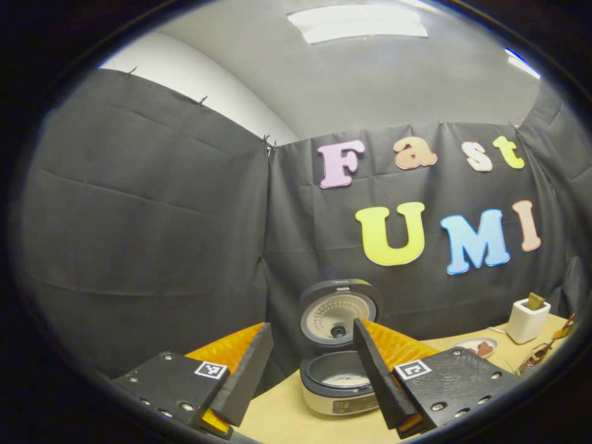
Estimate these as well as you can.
Comparing how far point column 382, row 203 and point column 272, row 146 are from the camera, the farther is point column 272, row 146.
Measured from the camera, point column 220, row 275 is 0.88 meters away.
Point column 345, row 92 appears at a camera distance of 2.01 meters.
Point column 264, row 149 sits 1.44 meters from the camera.
The distance from the camera to point column 391, row 222 is 0.91 meters.
From the lens, point column 253, row 98 is about 2.08 meters away.
The actual distance between point column 264, row 149 and point column 391, row 222 is close to 1.12 meters.
Point column 253, row 98 and point column 220, row 275 are 2.47 meters apart.
